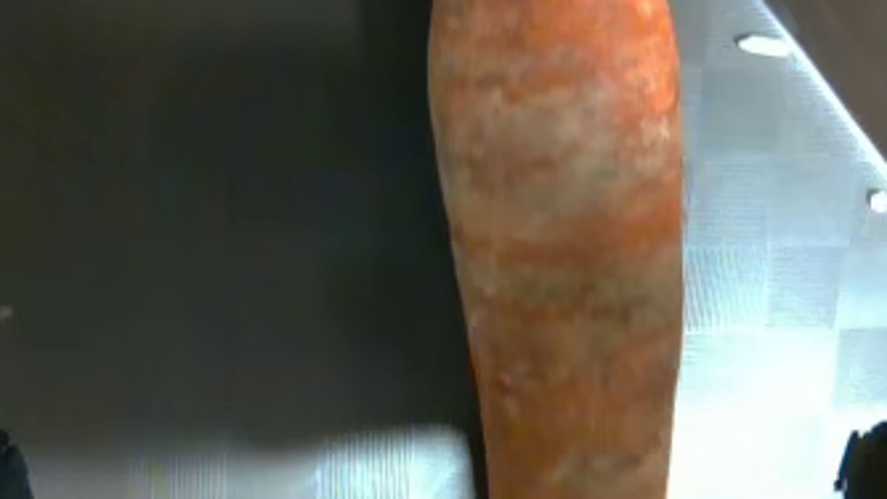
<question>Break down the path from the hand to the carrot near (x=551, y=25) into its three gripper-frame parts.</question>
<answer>right 1.3 centimeters, then up 4.8 centimeters, then forward 1.1 centimeters</answer>
